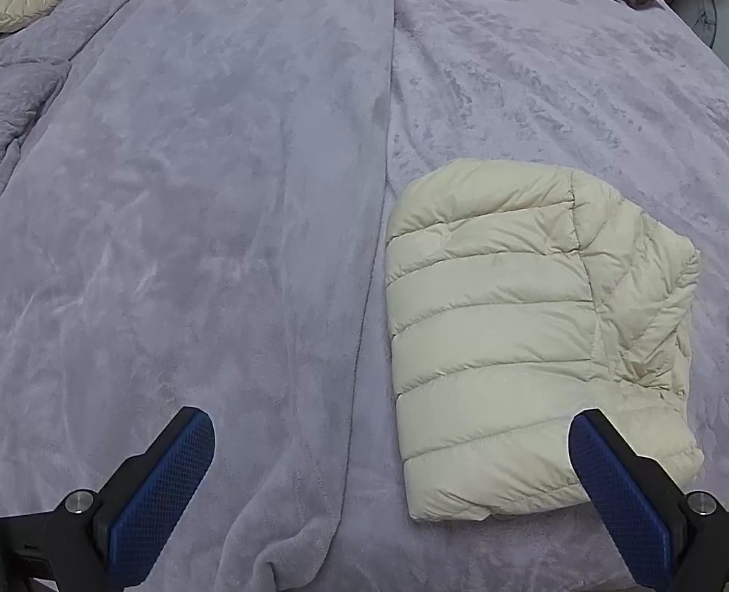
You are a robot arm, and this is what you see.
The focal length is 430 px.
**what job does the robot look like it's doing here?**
It seems to be handling or folding a padded garment on a bed-like soft surface.

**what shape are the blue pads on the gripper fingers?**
They're elongated, slanted pads with rounded ends.

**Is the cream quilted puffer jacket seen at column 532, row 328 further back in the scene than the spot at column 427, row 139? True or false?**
False

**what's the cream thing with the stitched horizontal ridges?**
It looks like a quilted puffer garment, folded up.

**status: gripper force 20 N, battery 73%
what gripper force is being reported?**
The reported gripper force is 20 N.

